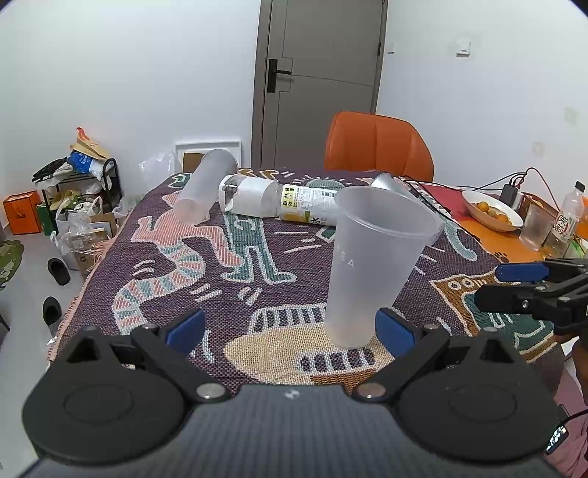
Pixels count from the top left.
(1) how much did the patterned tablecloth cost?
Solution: i can't tell the tablecloth's price from a photo.
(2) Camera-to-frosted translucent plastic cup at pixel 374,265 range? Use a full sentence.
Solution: The range from the camera to the frosted translucent plastic cup at pixel 374,265 is 18.8 cm.
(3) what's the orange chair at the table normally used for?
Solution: it's normally used for sitting on.
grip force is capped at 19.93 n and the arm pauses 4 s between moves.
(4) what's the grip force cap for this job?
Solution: 19.93 n
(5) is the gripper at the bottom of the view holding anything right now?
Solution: no, its fingers are open and there's nothing gripped between them.
